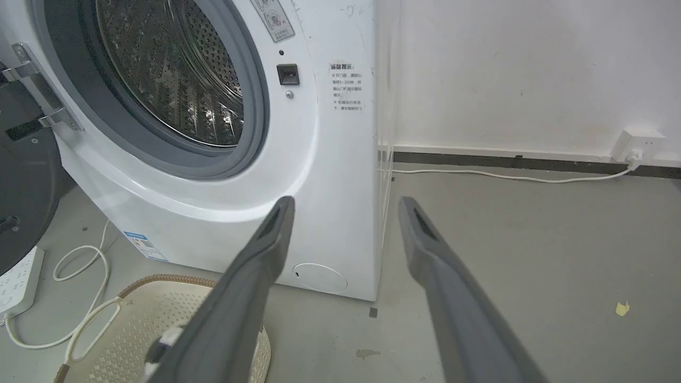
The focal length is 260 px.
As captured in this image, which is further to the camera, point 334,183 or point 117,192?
point 117,192

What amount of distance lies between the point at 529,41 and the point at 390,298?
70.3cm

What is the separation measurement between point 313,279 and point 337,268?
0.265 feet

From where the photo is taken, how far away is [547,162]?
788mm

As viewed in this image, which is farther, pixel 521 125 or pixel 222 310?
pixel 521 125

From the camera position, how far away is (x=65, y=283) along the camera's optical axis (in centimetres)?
67.8

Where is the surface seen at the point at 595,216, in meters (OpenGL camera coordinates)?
(0.686, -0.080, -0.668)

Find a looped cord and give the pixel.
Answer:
(80, 266)

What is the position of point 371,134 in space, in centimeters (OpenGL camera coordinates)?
(3.5, 5.8, -28.3)

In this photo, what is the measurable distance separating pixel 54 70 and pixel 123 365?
1.651ft

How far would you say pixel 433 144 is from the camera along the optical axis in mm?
861

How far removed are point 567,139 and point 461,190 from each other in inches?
13.08

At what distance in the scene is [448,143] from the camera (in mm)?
844

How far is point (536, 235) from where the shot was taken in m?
0.649

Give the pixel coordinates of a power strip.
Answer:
(16,276)

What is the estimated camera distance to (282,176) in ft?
1.253

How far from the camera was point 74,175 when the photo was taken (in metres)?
0.491

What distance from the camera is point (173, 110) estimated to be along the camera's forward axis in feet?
1.624

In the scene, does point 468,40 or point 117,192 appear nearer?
point 117,192
